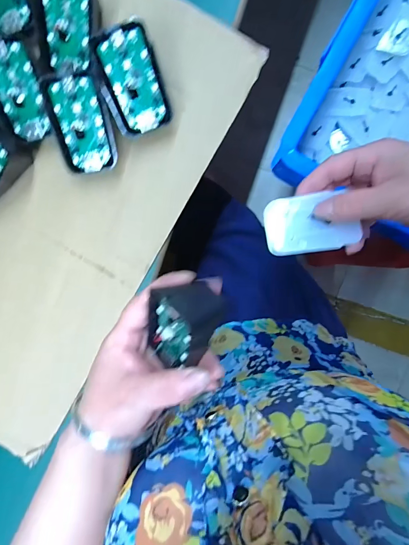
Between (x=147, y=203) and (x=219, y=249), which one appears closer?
(x=147, y=203)

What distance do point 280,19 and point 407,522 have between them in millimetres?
1042

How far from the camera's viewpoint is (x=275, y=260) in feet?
1.45

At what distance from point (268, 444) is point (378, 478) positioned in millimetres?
64

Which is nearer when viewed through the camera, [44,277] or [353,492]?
[353,492]

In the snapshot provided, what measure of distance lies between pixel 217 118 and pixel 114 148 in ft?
0.29

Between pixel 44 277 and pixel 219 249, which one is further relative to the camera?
pixel 219 249

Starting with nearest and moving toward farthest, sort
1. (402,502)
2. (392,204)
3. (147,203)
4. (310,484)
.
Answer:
(402,502)
(310,484)
(392,204)
(147,203)

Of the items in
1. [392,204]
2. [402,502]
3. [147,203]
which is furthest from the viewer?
[147,203]

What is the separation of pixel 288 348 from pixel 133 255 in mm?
191

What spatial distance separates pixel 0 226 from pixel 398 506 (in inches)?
13.88

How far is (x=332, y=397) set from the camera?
9.24 inches

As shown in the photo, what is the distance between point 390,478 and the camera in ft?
0.61

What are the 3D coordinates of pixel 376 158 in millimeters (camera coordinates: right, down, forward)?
(121, -80, 231)

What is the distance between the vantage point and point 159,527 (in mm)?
210

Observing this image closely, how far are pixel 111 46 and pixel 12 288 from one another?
220mm

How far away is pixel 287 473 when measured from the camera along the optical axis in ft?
0.67

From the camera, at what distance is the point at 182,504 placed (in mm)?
215

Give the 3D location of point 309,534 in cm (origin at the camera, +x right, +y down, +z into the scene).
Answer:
(5.6, 13.9, 17.5)

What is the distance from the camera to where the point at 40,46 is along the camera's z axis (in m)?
0.25

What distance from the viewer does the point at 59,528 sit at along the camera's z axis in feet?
0.81

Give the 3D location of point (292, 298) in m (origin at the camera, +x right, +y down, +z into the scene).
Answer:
(0.116, 0.034, 0.435)

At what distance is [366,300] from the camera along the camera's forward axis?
108.0 centimetres
